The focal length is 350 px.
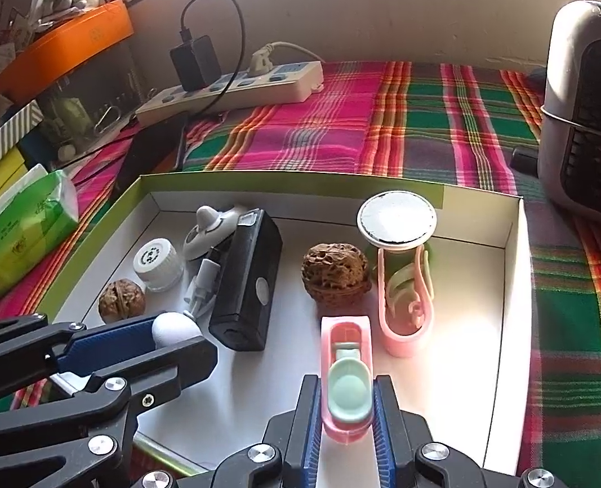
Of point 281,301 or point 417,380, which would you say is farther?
point 281,301

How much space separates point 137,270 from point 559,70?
0.819 ft

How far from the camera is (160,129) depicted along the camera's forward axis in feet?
1.216

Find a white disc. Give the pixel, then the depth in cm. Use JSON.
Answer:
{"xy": [396, 218], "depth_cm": 14.3}

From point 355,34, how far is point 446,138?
0.924ft

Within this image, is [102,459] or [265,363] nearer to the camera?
[102,459]

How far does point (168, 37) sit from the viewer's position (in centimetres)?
48.3

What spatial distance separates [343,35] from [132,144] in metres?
0.313

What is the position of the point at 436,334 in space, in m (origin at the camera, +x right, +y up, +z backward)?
(0.058, -0.038, -0.135)

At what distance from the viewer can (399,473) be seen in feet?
0.207

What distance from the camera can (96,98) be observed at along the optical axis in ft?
1.548

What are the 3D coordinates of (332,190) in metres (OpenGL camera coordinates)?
(0.016, 0.028, -0.178)

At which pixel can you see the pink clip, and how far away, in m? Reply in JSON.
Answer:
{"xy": [346, 372], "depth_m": 0.106}

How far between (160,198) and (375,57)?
36.5 centimetres

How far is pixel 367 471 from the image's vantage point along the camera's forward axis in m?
0.104

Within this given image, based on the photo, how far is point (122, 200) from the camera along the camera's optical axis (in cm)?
21.9

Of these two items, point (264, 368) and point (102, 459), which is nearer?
point (102, 459)

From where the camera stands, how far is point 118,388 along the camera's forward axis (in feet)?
0.298

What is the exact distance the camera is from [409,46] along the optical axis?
1.343 ft
